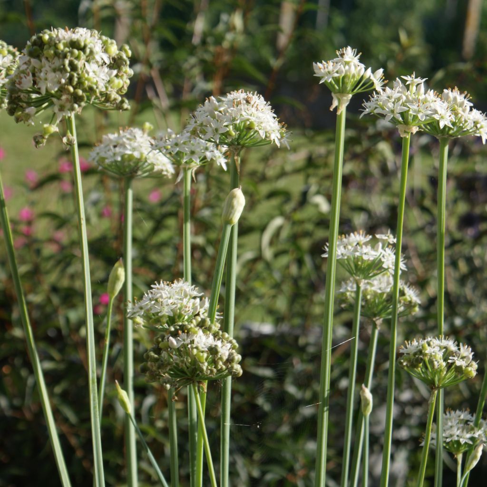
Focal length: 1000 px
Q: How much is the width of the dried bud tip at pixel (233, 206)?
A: Looks like 0.008 m.
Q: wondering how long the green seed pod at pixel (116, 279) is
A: Around 0.017 m long.
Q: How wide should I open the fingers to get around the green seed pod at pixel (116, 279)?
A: Around 0.007 m across.
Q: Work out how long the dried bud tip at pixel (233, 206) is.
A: It's about 0.015 m long.
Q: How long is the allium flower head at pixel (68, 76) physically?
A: About 0.051 m, I think.
